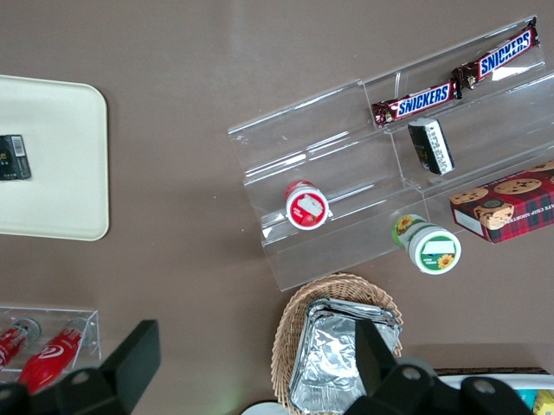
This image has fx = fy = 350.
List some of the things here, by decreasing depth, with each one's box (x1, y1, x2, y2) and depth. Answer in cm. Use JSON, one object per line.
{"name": "wicker basket", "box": [271, 273, 403, 415], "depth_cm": 60.7}
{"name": "clear plastic tray", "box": [229, 19, 554, 290], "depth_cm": 57.6}
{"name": "silver foil package", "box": [289, 298, 401, 414], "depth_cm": 56.3}
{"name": "chocolate bar", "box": [371, 79, 461, 128], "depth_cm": 49.8}
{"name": "small black box", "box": [408, 118, 454, 176], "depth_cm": 43.7}
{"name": "red and white jar", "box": [285, 180, 329, 230], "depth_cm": 40.8}
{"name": "green and white jar", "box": [392, 214, 461, 275], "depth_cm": 37.0}

